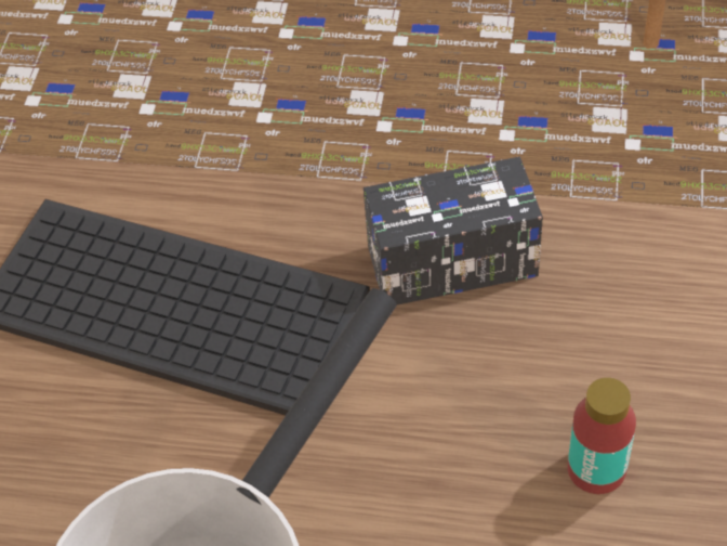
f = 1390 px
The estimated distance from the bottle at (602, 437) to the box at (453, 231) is 0.208 metres.
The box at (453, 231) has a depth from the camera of 1.072 metres.
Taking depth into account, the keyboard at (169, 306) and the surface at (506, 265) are 0.274 metres apart.
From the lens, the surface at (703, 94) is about 2.441 metres away.
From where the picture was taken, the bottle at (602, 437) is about 0.958 metres away.
